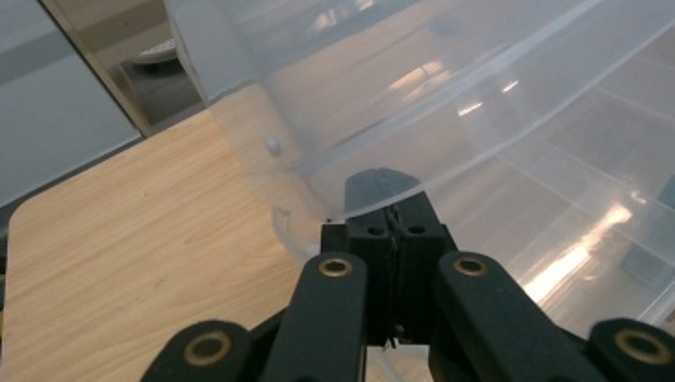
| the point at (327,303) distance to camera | 6.4 cm. |
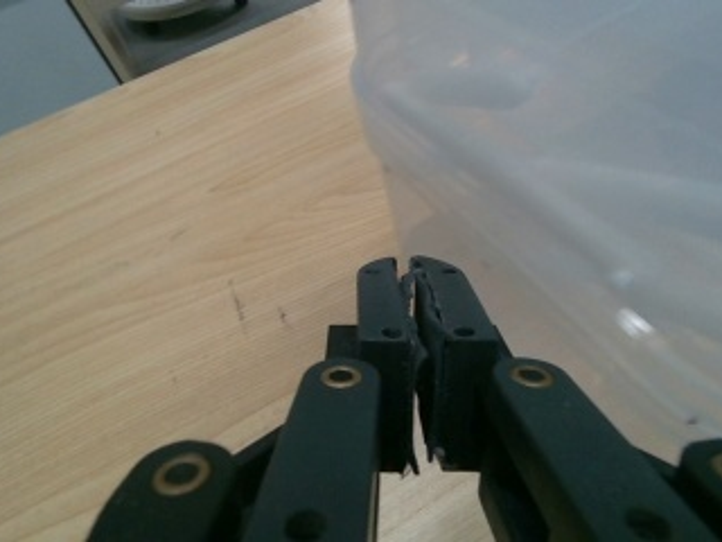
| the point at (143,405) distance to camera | 24.5 cm. |
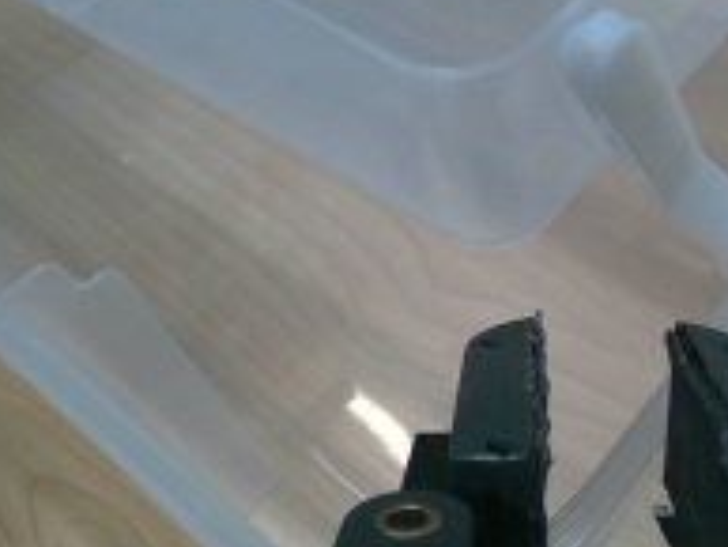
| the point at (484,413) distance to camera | 8.3 cm. |
